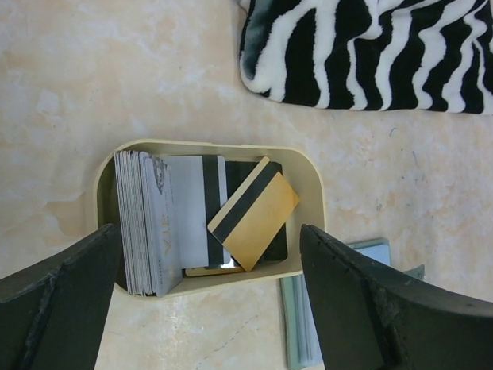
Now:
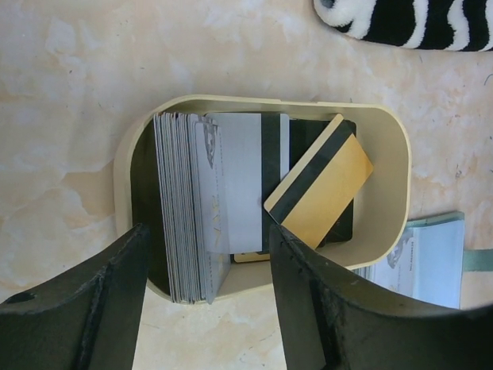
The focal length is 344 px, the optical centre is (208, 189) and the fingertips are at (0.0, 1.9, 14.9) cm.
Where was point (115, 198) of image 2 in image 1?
[86, 222]
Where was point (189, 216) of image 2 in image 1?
[142, 227]
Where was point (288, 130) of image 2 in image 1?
[225, 169]
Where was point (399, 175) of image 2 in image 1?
[317, 204]
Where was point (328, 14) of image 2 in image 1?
[251, 84]
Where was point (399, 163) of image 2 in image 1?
[316, 195]
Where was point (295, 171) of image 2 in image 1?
[232, 201]
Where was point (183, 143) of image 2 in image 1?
[136, 173]
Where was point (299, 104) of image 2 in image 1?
[229, 146]
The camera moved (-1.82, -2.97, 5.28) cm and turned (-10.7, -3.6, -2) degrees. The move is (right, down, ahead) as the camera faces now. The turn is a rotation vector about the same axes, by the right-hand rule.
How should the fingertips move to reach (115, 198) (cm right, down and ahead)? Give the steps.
Match in image 1: (86, 222)
Lens distortion: small
Without the rotation = (86, 222) rotated by (10.7, 3.6, 2) degrees = (110, 154)
Parallax in y = 154 - 198 = -44 px
Pixels from centre = 154 - 189 = -35 px
Depth = (focal length * move down - pixels from centre * move ahead) / parallax = (344 * (-2.97) - (-35) * 5.28) / (-44) = (-1021.68 - (-184.8)) / (-44) = -836.88 / (-44) = 19.0 cm
Right of the camera = (x - centre x) * depth / focal length = (115 - 208) * 19.0 / 344 = -5.1 cm
Down from the camera = (y - centre y) * depth / focal length = (198 - 189) * 19.0 / 344 = 0.5 cm
Offset = (right, down, depth) - fingertips = (-5.1, 0.5, 19.0) - (0.0, 1.9, 14.9) = (-5.1, -1.4, 4.1) cm
Is that point where the fingertips would close? no
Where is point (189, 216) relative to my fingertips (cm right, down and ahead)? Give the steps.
Match in image 1: (142, 227)
Lens distortion: small
Without the rotation = (142, 227) rotated by (10.7, 3.6, 2) degrees = (164, 161)
Parallax in y = 161 - 216 = -55 px
Pixels from centre = 161 - 189 = -28 px
Depth = (focal length * move down - pixels from centre * move ahead) / parallax = (344 * (-2.97) - (-28) * 5.28) / (-55) = (-1021.68 - (-147.84)) / (-55) = -873.84 / (-55) = 15.9 cm
Right of the camera = (x - centre x) * depth / focal length = (189 - 208) * 15.9 / 344 = -0.9 cm
Down from the camera = (y - centre y) * depth / focal length = (216 - 189) * 15.9 / 344 = 1.2 cm
Offset = (right, down, depth) - fingertips = (-0.9, 1.2, 15.9) - (0.0, 1.9, 14.9) = (-0.9, -0.7, 1.0) cm
Is that point where the fingertips would close? maybe
